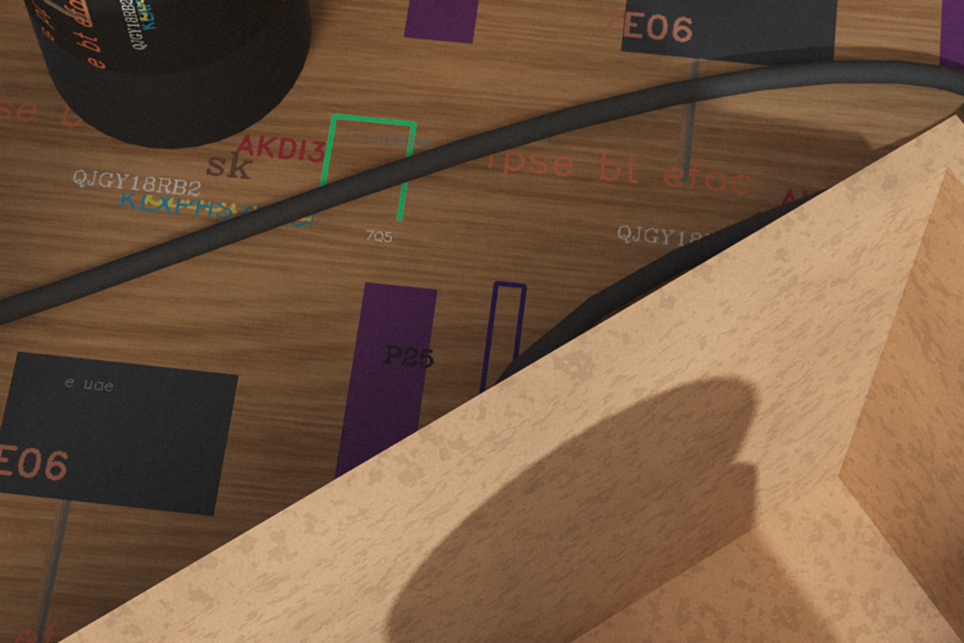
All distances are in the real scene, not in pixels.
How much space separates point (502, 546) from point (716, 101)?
20.7 centimetres

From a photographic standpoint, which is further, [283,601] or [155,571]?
[155,571]

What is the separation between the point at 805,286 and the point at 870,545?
0.498ft

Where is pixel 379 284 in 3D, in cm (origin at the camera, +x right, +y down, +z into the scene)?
(-2.7, -1.0, 63.1)

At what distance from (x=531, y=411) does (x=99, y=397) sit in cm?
21.7

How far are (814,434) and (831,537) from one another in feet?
0.164

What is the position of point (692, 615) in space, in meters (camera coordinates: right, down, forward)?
(0.053, 0.074, 0.588)

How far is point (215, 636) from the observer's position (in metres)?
0.432

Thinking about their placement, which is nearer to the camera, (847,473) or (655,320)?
(655,320)

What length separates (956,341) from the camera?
0.491 meters

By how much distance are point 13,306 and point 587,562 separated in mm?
182

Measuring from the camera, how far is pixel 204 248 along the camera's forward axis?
0.631 metres

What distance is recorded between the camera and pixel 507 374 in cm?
61.3

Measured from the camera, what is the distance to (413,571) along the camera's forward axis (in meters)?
0.468

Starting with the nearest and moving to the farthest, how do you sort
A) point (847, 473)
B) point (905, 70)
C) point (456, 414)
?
point (456, 414), point (847, 473), point (905, 70)

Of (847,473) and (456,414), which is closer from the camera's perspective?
(456,414)

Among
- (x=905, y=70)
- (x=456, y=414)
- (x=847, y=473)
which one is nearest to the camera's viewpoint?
(x=456, y=414)

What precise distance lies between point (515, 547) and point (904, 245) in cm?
10.2

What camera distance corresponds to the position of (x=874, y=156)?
0.646 meters

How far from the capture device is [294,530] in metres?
0.422

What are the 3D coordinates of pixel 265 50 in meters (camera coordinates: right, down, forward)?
(-0.058, -0.072, 0.627)

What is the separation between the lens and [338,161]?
25.47 inches

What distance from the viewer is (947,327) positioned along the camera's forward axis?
0.492m
